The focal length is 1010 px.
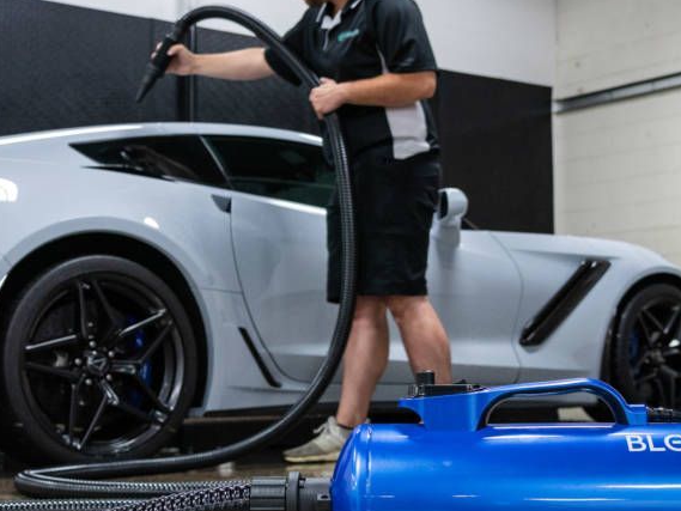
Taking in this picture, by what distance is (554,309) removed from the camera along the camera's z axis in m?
4.17

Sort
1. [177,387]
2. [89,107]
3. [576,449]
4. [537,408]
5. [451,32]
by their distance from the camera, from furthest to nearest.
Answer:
[451,32]
[89,107]
[537,408]
[177,387]
[576,449]

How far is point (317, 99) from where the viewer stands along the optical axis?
3.07 meters

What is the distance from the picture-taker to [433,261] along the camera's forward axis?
3789 mm

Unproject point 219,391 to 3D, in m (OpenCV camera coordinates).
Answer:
(-0.39, 0.44, 3.19)

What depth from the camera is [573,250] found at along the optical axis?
4.32m

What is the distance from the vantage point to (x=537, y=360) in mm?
4037

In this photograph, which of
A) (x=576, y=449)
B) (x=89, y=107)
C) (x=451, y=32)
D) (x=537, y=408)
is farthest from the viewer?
(x=451, y=32)

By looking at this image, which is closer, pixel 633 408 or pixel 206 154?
pixel 633 408

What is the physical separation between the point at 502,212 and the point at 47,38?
15.1 ft

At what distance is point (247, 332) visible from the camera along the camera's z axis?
325 cm

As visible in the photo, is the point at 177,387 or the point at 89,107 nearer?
the point at 177,387

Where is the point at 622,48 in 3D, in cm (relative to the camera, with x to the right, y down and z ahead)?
(264, -193, 983)

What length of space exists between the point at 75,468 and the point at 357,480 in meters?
1.64

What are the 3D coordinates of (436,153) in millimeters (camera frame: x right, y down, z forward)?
(306, -326, 3312)

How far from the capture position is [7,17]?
6.82m

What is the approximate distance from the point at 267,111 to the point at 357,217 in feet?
16.0

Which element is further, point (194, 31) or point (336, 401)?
point (194, 31)

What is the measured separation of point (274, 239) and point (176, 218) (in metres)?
0.38

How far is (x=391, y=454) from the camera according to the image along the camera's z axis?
3.58 feet

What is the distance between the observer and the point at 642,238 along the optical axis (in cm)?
948

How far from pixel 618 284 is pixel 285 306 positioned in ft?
5.51

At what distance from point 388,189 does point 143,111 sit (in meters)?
4.55
